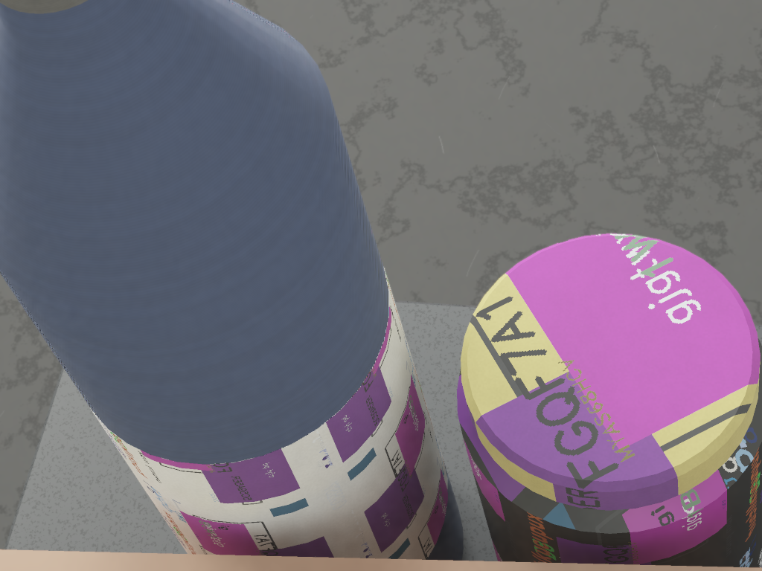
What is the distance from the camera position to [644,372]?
435mm

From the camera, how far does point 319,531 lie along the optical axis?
466 mm

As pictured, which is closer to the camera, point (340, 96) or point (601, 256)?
point (601, 256)

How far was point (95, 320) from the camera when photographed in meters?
0.37

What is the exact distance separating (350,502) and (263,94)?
0.15 m

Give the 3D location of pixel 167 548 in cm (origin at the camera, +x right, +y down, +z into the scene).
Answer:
(-7.6, 9.4, 59.0)

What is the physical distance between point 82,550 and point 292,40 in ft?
0.89

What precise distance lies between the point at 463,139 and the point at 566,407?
1059 millimetres

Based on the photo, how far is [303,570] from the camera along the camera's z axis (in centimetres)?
44.2

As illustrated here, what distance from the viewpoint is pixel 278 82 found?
1.196 ft

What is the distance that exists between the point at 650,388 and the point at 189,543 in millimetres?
149

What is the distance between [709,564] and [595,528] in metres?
0.05

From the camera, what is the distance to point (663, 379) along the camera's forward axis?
0.43 meters

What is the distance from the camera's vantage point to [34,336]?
1.44 meters

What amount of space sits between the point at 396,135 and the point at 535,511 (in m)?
1.07

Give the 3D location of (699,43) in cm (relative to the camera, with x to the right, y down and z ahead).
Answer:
(28.7, -21.8, 149.2)

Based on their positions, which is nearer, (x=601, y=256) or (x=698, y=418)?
(x=698, y=418)

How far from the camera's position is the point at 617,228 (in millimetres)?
1400

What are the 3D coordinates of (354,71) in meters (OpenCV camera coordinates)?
(-0.025, -0.200, 1.543)

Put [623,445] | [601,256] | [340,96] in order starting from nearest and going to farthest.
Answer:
[623,445]
[601,256]
[340,96]

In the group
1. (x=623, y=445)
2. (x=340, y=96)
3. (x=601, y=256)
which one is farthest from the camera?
(x=340, y=96)

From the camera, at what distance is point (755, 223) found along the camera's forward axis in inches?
54.31
